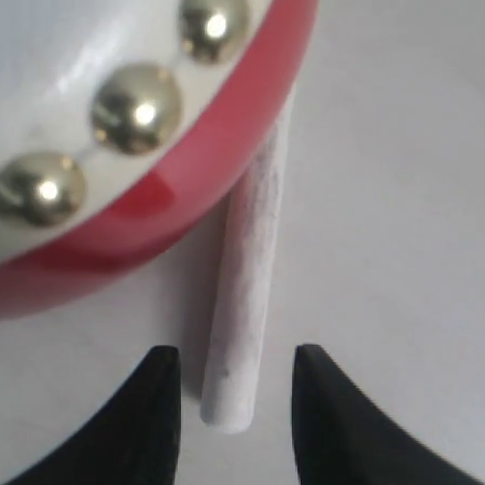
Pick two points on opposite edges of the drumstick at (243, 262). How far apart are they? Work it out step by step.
Physical size ≈ 1.5 cm
Opposite edges: (222, 260), (272, 266)
Size in the image = √((272 − 222)² + (266 − 260)²) = 50 px
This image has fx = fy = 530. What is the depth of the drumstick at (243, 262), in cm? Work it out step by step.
Distance from the camera = focal length × physical size / size in the image = 530 × 1.5 / 50 = 15.9 cm
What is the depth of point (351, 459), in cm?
7.4
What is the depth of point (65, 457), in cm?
7.4
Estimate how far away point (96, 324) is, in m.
0.152
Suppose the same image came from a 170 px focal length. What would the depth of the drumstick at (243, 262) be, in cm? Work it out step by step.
Distance from the camera = focal length × physical size / size in the image = 170 × 1.5 / 50 = 5.1 cm
